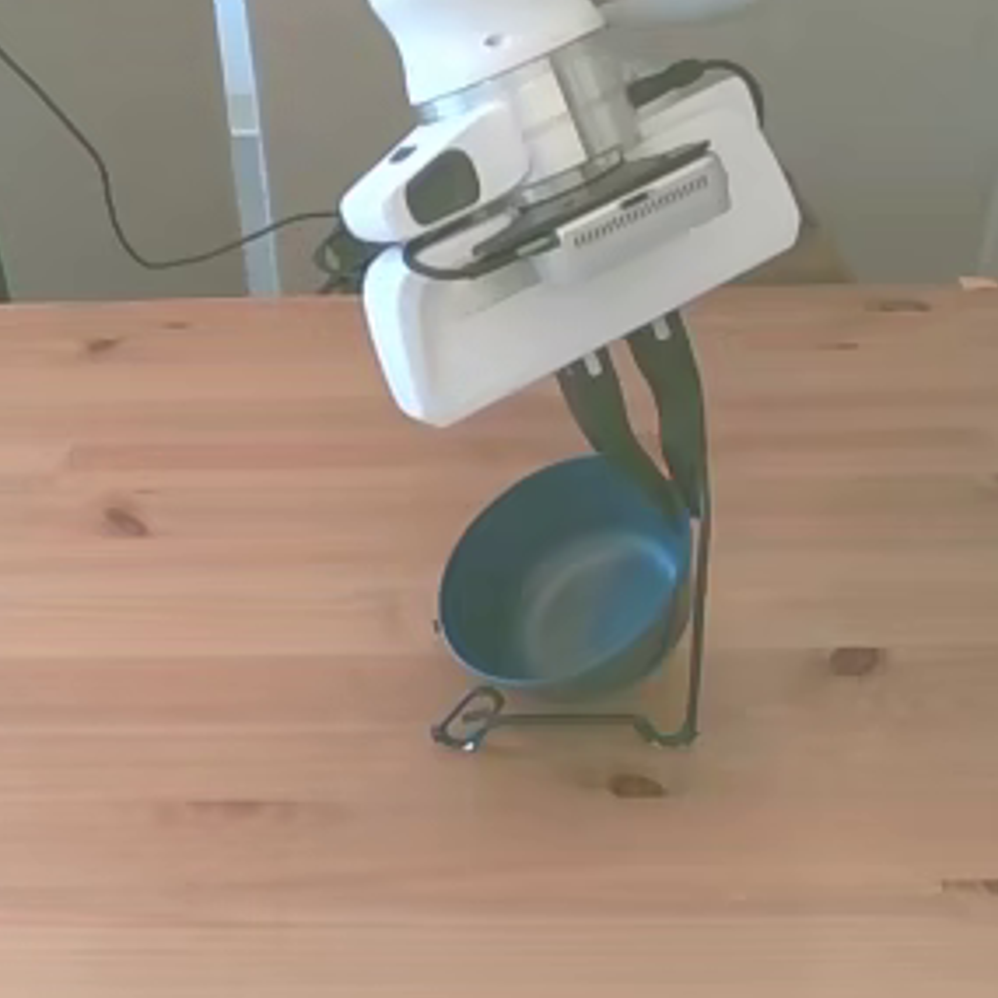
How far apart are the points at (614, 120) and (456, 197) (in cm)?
7.3
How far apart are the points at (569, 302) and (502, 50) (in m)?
0.111
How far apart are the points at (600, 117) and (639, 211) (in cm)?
5.6
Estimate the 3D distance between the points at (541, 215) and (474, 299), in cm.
4.4
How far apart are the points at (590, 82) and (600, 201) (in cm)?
5.7
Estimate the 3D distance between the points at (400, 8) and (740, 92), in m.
0.167
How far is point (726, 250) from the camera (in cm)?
60.6
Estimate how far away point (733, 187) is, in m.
0.604
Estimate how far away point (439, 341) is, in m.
0.569
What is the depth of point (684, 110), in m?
0.595
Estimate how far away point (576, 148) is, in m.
0.551
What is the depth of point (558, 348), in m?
0.587
